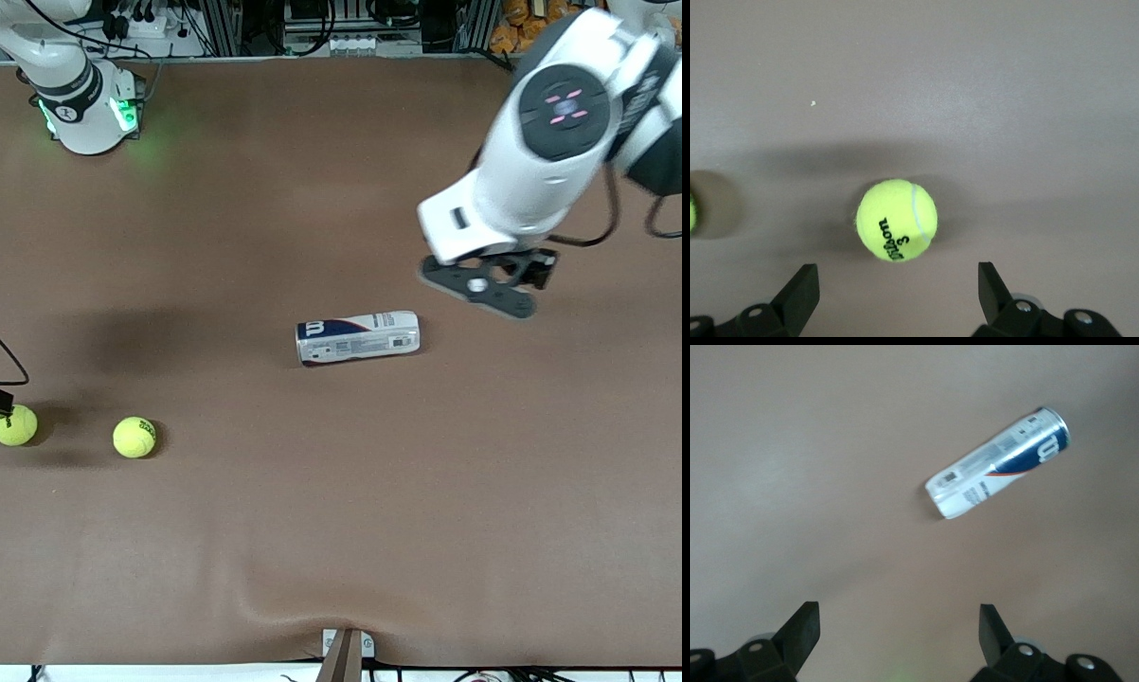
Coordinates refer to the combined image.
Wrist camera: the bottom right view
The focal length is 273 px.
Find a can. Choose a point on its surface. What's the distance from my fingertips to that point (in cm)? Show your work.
Where the fingertips would meet: pixel (899, 619), depth: about 16.4 cm
Can: pixel (999, 463), depth: about 39.1 cm
Ahead = object depth - fingertip depth = 39.1 - 16.4 = 22.7 cm
Right of the fingertips: about 12.9 cm
Down from the fingertips: about -13.8 cm
Straight-line distance = sqrt(ahead^2 + right^2 + down^2) = sqrt(22.7^2 + 12.9^2 + (-13.8)^2) = 29.5 cm
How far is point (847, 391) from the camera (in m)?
0.422
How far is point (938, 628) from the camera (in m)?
0.557
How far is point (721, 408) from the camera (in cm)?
42.3
